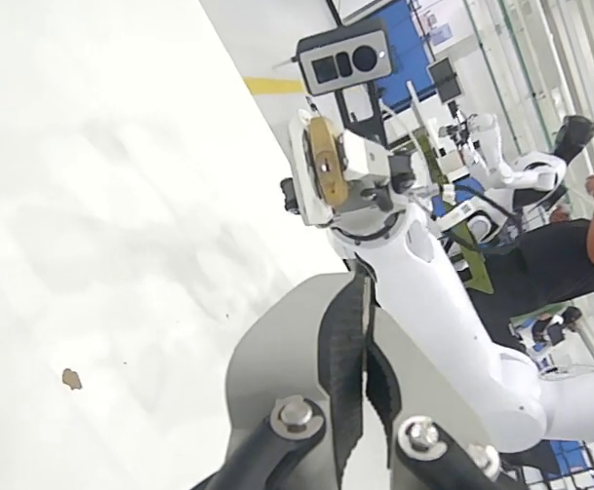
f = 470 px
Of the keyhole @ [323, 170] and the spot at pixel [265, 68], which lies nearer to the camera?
the keyhole @ [323, 170]

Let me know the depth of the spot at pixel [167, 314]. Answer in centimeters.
39.2 centimeters

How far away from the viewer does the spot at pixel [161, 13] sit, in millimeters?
611 millimeters

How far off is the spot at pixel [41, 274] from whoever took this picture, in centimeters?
30.9 centimeters

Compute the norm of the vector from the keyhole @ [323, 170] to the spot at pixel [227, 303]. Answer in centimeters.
25.4 centimeters

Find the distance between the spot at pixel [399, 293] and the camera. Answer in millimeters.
468 millimeters

